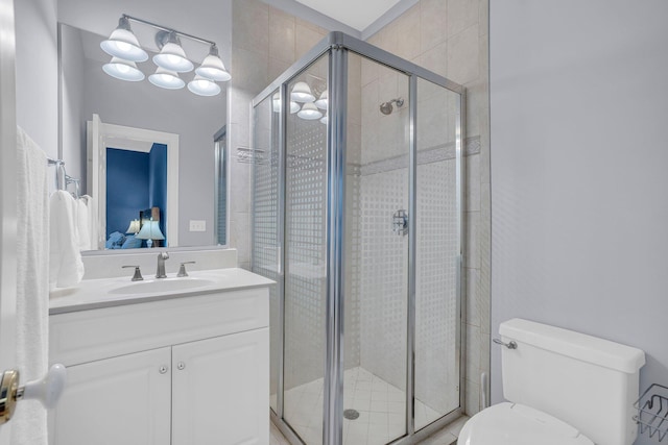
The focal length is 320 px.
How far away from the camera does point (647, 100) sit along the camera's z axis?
119 centimetres

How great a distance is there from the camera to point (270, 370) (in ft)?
6.31

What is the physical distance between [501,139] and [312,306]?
1287 millimetres

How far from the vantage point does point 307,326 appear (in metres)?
1.65

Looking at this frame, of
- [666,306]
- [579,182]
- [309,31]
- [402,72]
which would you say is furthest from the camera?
[309,31]

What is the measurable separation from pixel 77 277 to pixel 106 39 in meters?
1.22

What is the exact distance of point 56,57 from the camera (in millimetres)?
1482

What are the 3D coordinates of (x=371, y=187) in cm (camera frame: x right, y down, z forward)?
(19, -18, 162)

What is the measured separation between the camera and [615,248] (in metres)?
1.27

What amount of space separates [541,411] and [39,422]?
1.61 metres

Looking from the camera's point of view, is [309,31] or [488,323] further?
[309,31]

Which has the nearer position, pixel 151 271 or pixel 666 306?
pixel 666 306

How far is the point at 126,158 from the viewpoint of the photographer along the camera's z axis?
1.70 meters

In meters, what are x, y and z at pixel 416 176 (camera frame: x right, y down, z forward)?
(0.44, -0.24, 1.72)

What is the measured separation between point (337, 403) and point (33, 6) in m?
1.96

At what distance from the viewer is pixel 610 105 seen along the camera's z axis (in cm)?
128

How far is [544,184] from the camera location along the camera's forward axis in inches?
58.6

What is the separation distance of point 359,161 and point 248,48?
113 cm

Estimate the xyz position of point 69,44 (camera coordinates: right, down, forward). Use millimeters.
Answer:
(-1269, -856, 1553)

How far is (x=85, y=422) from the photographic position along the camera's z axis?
1138mm

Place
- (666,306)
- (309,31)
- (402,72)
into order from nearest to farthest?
(666,306) < (402,72) < (309,31)

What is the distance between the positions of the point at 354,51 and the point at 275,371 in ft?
5.78

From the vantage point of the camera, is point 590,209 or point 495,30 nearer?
point 590,209
